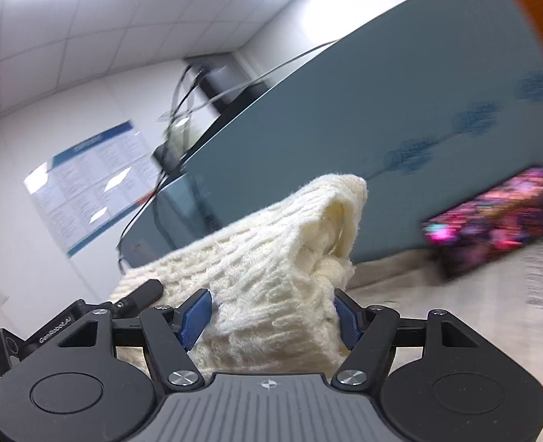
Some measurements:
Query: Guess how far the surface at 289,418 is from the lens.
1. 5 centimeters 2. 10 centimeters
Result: 1
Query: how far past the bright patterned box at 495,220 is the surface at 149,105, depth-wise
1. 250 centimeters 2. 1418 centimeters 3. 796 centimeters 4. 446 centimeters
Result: 1
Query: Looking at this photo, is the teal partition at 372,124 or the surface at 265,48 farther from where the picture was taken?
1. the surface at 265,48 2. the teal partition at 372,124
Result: 1
